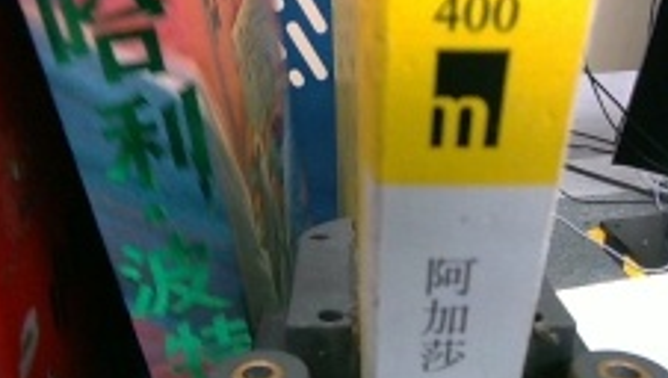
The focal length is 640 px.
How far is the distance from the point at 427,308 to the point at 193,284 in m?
0.037

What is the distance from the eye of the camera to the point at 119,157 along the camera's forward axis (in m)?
0.074

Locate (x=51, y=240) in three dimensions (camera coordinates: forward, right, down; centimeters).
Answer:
(10.1, -4.4, 0.8)

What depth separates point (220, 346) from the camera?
0.074 m

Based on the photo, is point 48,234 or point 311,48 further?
point 311,48

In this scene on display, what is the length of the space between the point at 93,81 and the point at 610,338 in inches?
12.66

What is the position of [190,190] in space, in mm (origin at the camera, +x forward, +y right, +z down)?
(78, -17, 0)

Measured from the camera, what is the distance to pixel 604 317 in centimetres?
34.3

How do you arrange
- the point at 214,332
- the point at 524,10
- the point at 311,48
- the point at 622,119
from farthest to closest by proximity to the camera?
the point at 622,119, the point at 311,48, the point at 214,332, the point at 524,10

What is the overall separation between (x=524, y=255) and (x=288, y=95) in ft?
0.658

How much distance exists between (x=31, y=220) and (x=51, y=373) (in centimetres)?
2.3

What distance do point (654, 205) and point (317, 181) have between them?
1.558 m

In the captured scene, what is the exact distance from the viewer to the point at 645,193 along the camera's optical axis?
1.633 meters

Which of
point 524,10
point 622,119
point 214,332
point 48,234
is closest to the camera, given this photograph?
point 524,10

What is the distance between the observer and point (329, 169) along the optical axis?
0.286 metres

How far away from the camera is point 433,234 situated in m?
0.055

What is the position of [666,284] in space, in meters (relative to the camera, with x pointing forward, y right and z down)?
(0.369, 0.197, 0.057)

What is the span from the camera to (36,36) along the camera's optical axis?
0.064 m

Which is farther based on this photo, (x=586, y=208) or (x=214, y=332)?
(x=586, y=208)

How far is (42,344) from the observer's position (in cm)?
9.4

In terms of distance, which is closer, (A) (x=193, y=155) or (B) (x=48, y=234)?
(A) (x=193, y=155)

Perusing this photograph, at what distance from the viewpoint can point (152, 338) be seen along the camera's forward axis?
0.281ft

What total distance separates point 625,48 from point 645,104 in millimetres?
242
